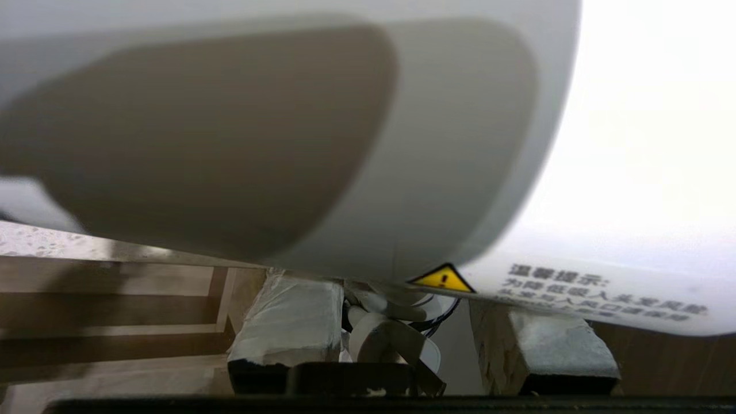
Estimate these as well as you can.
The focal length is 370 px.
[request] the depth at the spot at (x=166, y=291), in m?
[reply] 0.643 metres
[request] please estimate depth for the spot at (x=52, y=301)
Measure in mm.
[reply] 563 millimetres
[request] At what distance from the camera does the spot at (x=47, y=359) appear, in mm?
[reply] 524 millimetres
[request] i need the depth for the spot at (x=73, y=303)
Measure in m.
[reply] 0.579 metres
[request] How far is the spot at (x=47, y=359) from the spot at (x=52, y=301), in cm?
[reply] 8.7 centimetres
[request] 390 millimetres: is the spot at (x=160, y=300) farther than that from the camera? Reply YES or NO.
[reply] YES
